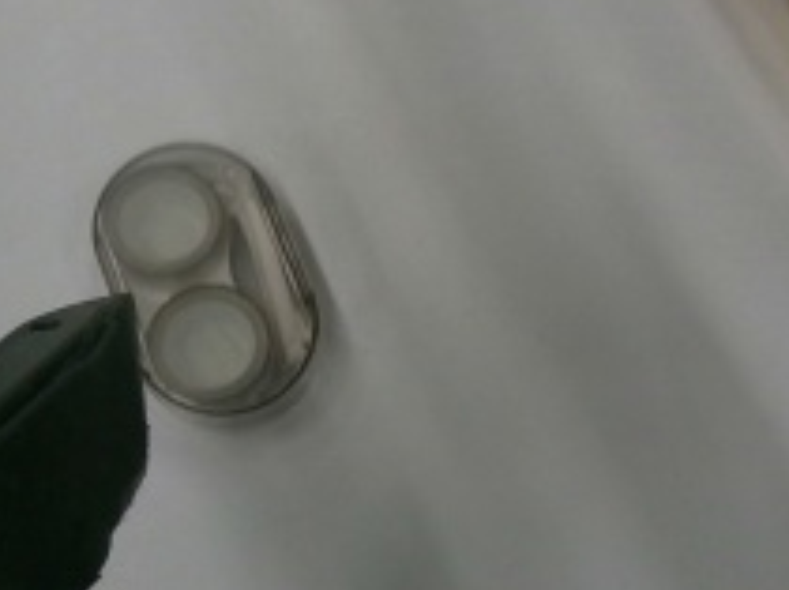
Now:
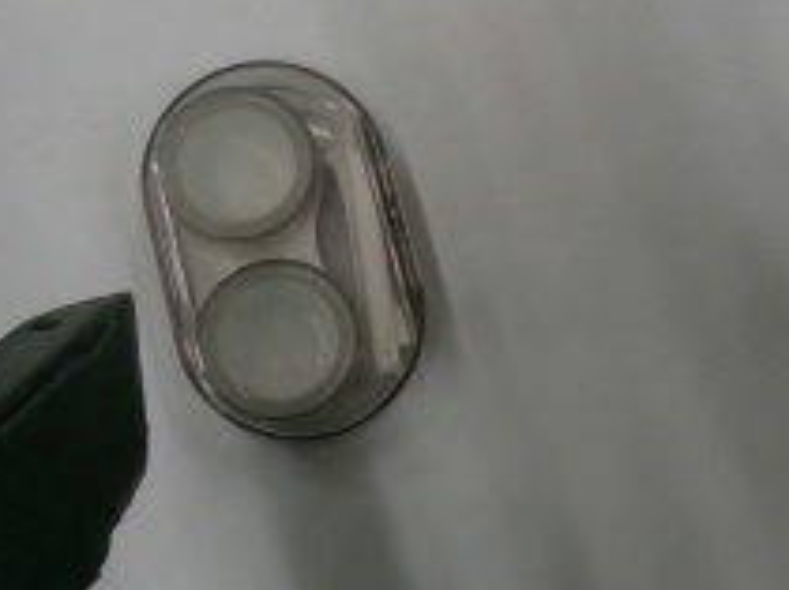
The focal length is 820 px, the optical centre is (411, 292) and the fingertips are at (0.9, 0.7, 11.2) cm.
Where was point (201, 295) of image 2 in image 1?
[145, 319]
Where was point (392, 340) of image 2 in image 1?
[296, 337]
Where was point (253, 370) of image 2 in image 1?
[191, 368]
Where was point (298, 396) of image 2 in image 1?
[226, 384]
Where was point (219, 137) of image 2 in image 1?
[148, 202]
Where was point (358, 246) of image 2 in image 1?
[262, 270]
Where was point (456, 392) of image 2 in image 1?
[351, 373]
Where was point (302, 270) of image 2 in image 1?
[221, 291]
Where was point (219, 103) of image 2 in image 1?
[147, 177]
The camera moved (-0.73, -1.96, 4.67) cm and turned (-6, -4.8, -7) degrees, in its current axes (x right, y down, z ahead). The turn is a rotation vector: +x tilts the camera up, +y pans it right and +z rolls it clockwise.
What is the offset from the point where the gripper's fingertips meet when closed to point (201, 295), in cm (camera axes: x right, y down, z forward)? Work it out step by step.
Match in image 1: (145, 319)
Lens distortion: small
With the camera's turn undone = (145, 319) rotated by (6, 4.8, 7) degrees = (222, 206)
Shift in y = 206 - 295 = -89 px
Pixels from centre = 206 - 292 = -86 px
Depth = (focal length · move down - pixels from centre · move ahead) / shift = (820 · (-1.96) - (-86) · 4.67) / (-89) = (-1607.2 - (-401.62)) / (-89) = -1205.58 / (-89) = 13.5 cm
Right of the camera = (x - centre x) · depth / focal length = (201 - 411) · 13.5 / 820 = -3.5 cm
Down from the camera = (y - centre y) · depth / focal length = (295 - 292) · 13.5 / 820 = 0.0 cm
Offset = (right, down, depth) - fingertips = (-3.5, 0.0, 13.5) - (0.9, 0.7, 11.2) = (-4.4, -0.7, 2.3) cm
Is that point where the fingertips would close? no
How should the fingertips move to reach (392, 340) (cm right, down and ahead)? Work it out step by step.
Match in image 1: (296, 337)
Lens distortion: small
With the camera's turn undone = (296, 337) rotated by (6, 4.8, 7) degrees = (366, 241)
Shift in y = 241 - 340 = -99 px
Pixels from centre = 241 - 292 = -51 px
Depth = (focal length · move down - pixels from centre · move ahead) / shift = (820 · (-1.96) - (-51) · 4.67) / (-99) = (-1607.2 - (-238.17)) / (-99) = -1369.03 / (-99) = 13.8 cm
Right of the camera = (x - centre x) · depth / focal length = (392 - 411) · 13.8 / 820 = -0.3 cm
Down from the camera = (y - centre y) · depth / focal length = (340 - 292) · 13.8 / 820 = 0.8 cm
Offset = (right, down, depth) - fingertips = (-0.3, 0.8, 13.8) - (0.9, 0.7, 11.2) = (-1.2, 0.1, 2.6) cm
Is that point where the fingertips would close? no
